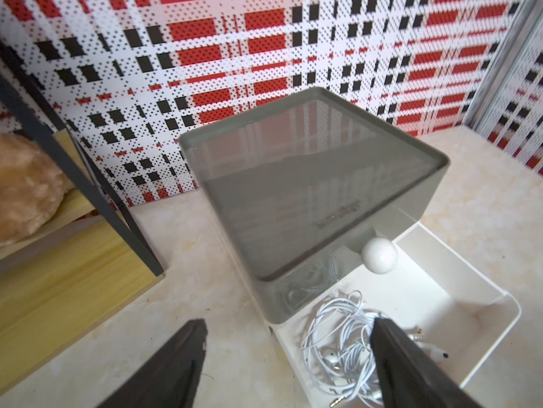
Q1. Which of these is closer to the viewer: the surface at (395,305) or the surface at (497,40)?
A1. The surface at (395,305), I think.

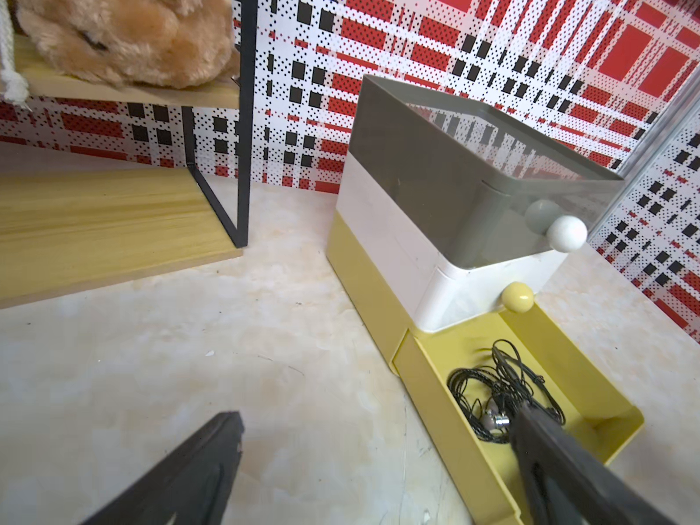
Q2. Which of these is closer to the viewer: the surface at (249,442) or the surface at (344,347)?
A2. The surface at (249,442), I think.

